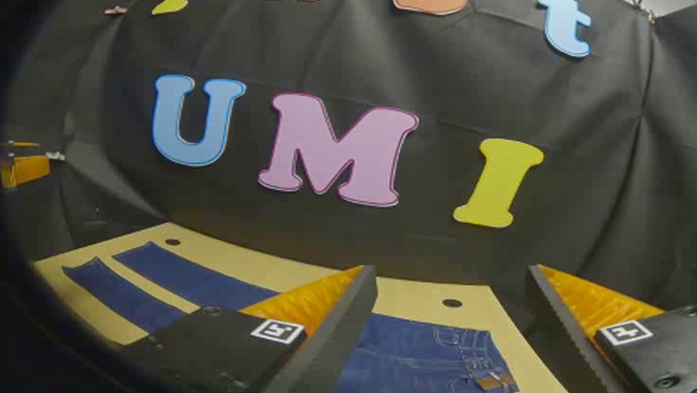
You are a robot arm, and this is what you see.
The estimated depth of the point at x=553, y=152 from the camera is 23.5 inches.
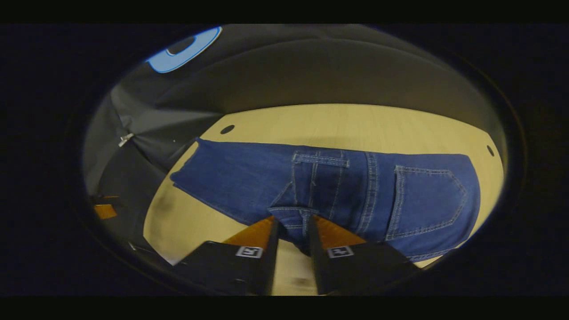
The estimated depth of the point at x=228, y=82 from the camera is 10.1 inches.
